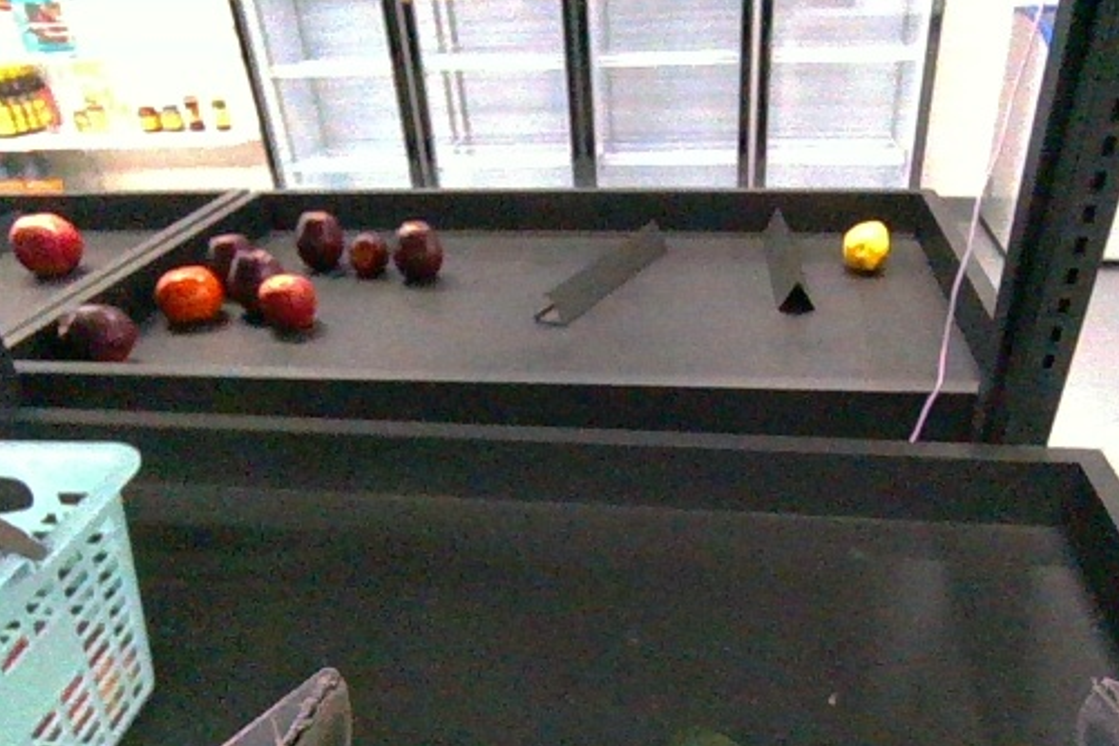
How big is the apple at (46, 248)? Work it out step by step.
Actual span ≈ 10.6 cm
Edges: (46, 213), (46, 278)
Span in pixels = 278 − 213 = 65 px
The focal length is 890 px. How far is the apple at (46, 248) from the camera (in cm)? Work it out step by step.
Distance from the camera = focal length × actual span / span in pixels = 890 × 10.6 / 65 = 145.1 cm
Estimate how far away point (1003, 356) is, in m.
0.784
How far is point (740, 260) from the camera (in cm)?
139.5
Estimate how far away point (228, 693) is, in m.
0.637
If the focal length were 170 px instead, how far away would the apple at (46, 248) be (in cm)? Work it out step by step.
Distance from the camera = focal length × actual span / span in pixels = 170 × 10.6 / 65 = 27.7 cm
